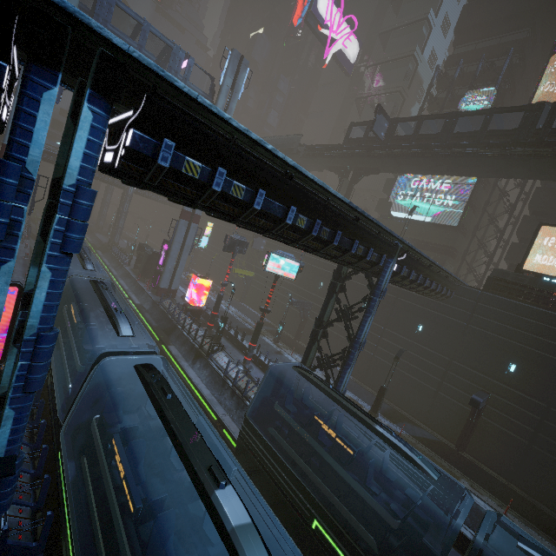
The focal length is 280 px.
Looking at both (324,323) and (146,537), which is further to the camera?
(324,323)

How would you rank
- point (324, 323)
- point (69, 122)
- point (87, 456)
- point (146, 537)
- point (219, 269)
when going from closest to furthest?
point (146, 537)
point (69, 122)
point (87, 456)
point (324, 323)
point (219, 269)

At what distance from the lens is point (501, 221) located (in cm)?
6700

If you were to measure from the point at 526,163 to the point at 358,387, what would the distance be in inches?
940

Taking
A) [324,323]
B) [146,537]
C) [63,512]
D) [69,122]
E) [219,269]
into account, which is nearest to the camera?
[146,537]

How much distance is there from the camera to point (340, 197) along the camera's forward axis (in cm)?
907

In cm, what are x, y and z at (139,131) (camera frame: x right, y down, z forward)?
(-278, -293, 557)

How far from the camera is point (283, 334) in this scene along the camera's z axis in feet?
112

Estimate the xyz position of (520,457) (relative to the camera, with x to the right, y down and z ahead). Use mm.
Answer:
(16623, 12281, 19031)

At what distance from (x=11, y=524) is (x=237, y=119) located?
84437 millimetres

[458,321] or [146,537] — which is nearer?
[146,537]

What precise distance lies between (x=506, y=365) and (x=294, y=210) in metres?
21.7

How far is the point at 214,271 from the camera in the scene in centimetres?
4994

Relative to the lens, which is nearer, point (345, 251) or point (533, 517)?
point (345, 251)

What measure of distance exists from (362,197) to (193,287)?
113 ft

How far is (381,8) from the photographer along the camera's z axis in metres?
52.5

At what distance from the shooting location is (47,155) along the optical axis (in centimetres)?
4131

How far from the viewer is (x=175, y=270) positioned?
31344 millimetres

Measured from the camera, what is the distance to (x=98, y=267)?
18.9 meters

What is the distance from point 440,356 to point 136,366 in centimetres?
2343

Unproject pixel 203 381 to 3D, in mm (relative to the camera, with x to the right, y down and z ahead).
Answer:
(-5248, 7335, 19641)

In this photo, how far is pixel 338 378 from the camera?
14.9 m

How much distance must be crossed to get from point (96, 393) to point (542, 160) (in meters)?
32.4
